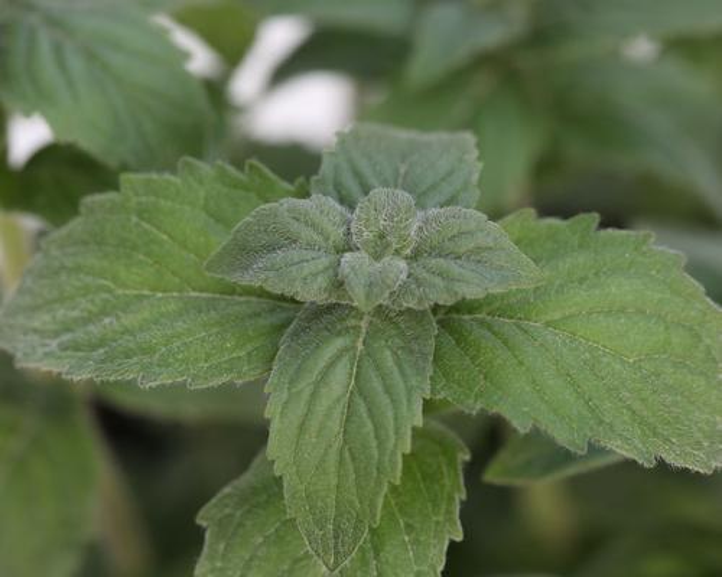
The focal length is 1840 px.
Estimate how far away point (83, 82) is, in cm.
26.8
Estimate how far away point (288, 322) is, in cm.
23.2
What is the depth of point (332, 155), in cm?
24.2
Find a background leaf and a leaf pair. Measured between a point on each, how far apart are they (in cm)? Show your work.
Background leaf: at (400, 166), depth ≈ 24.5 cm
Leaf pair: at (373, 253), depth ≈ 22.4 cm
Gap across the image ≈ 1.3 cm
Depth gap = 24.5 - 22.4 = 2.1 cm
Total distance = √(gap across the image² + depth gap²) = √(1.3² + 2.1²) = 2.5 cm
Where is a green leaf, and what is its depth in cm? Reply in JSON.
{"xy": [345, 417], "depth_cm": 21.9}
